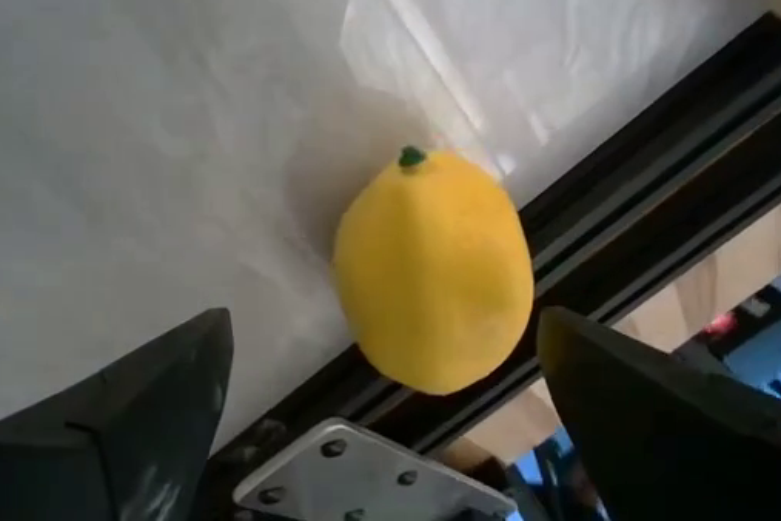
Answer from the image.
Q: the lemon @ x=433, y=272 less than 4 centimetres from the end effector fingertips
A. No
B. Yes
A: B
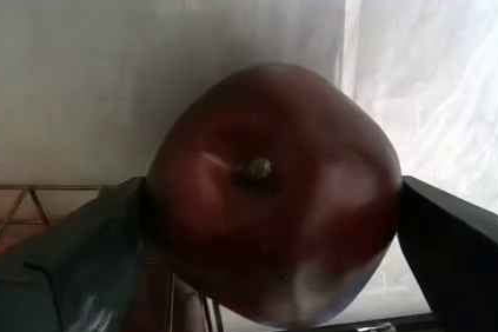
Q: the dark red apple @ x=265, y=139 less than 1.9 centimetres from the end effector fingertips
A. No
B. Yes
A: A
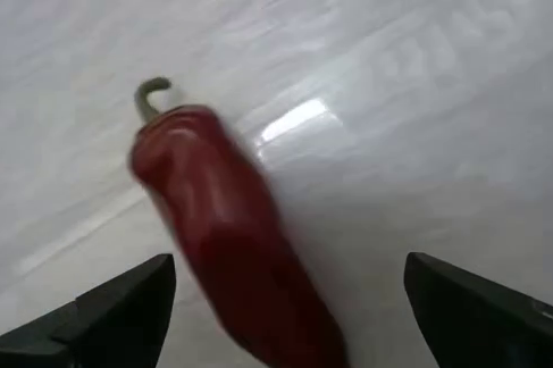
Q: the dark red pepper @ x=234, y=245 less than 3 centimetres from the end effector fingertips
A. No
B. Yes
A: B
